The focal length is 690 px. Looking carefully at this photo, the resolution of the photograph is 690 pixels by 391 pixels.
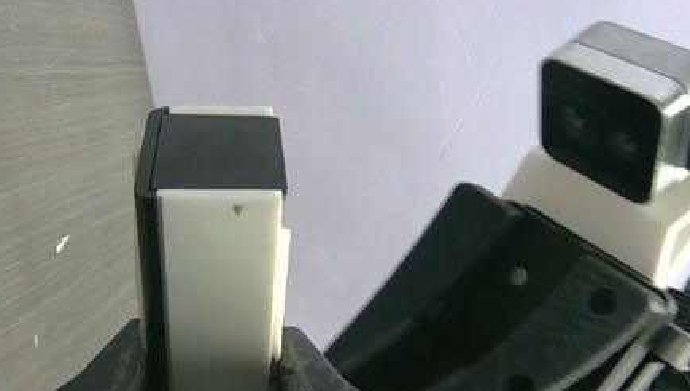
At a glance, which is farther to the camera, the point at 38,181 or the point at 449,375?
the point at 38,181

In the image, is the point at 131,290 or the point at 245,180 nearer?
the point at 245,180

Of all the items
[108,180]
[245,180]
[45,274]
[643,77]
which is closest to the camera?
[245,180]

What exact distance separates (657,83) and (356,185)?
0.611m

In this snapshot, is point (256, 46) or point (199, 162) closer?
point (199, 162)

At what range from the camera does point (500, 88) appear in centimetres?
79.1

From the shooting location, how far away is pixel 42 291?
469 millimetres

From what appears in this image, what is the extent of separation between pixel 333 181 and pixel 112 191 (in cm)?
27.4

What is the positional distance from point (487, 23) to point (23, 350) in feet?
1.896

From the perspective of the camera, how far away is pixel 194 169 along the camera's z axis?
0.101 m

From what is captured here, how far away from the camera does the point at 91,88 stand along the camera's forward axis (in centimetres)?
60.9

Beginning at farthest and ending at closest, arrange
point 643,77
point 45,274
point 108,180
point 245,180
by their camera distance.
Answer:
1. point 108,180
2. point 45,274
3. point 643,77
4. point 245,180

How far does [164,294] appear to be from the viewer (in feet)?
0.346

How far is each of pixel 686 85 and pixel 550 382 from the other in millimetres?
86

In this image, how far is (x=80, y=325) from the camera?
0.519m

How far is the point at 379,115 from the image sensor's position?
79.5cm

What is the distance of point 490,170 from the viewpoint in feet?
2.645

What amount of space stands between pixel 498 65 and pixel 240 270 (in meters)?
0.719

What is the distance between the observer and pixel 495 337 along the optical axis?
0.213 m

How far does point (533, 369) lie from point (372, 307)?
0.165 ft

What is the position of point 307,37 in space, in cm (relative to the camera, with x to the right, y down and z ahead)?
(-4.5, -17.4, 78.1)

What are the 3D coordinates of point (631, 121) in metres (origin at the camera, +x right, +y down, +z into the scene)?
(0.076, -0.019, 0.204)

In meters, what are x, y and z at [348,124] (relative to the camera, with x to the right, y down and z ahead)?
(0.000, -0.079, 0.797)
